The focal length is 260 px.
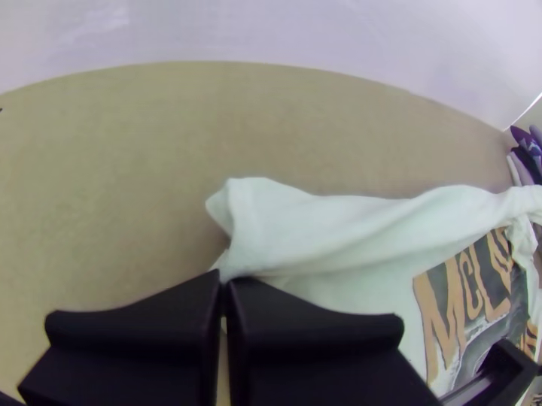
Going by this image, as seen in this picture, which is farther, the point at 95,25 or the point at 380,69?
the point at 380,69

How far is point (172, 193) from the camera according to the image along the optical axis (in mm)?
159

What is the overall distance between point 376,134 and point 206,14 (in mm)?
252

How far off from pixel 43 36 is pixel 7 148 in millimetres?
210

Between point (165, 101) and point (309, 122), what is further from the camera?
point (309, 122)

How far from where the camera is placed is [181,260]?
14.4 centimetres

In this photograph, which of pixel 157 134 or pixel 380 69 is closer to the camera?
pixel 157 134

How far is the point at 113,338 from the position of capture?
0.03m

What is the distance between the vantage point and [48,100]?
15.5 centimetres

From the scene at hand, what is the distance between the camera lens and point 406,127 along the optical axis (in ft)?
0.90

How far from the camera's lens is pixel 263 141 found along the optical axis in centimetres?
19.6

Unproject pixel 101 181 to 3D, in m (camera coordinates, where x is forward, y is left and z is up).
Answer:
(0.146, 0.112, 0.015)

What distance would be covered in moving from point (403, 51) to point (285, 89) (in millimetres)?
321

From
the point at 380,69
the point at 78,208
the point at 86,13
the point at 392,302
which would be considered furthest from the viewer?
the point at 380,69

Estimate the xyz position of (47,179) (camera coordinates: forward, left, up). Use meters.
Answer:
(0.133, 0.157, 0.018)

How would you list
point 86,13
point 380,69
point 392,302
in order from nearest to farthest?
point 392,302 < point 86,13 < point 380,69

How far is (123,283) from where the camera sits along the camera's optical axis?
128mm

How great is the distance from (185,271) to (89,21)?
1.102ft

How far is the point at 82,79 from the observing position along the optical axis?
0.569 feet

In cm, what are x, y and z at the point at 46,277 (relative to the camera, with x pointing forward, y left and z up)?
(11.1, 13.6, -4.7)

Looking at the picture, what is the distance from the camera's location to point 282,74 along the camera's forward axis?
0.784 feet

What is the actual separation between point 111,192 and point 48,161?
0.06 metres

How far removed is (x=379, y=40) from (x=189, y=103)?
358mm
